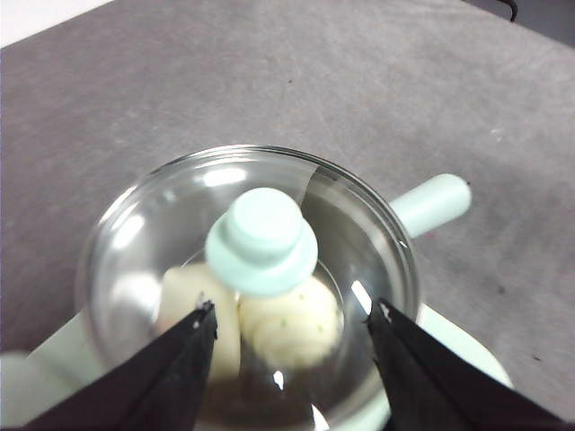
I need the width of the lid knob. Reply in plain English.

Width-wise, the lid knob comes in at 4.5 centimetres.

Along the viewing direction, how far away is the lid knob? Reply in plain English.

The distance between the camera and the lid knob comes out to 15.7 centimetres.

